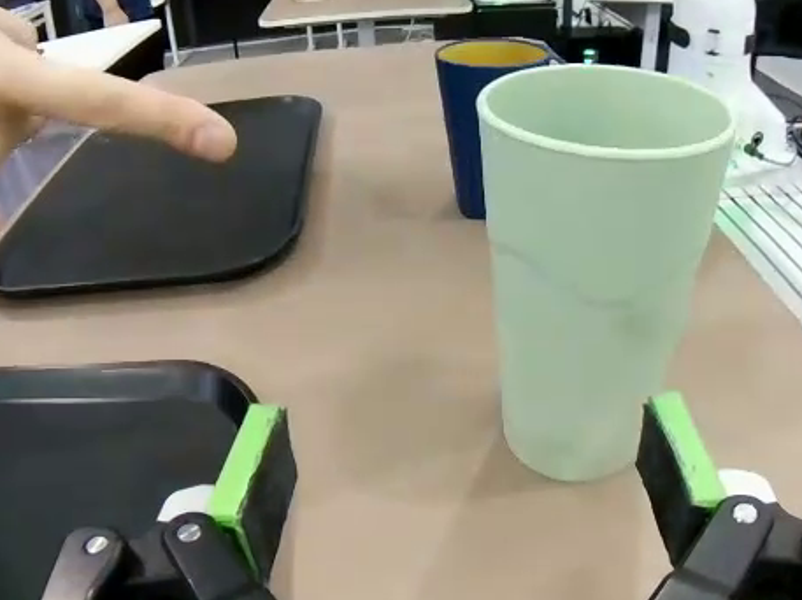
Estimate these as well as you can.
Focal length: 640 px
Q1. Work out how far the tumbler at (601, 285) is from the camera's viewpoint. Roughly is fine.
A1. I'd say 20 centimetres.

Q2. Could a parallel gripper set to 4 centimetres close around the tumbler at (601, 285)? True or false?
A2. False.

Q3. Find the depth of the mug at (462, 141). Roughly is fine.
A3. Somewhere near 43 centimetres.

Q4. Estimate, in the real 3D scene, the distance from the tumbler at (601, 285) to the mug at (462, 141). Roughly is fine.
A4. Just about 25 centimetres.

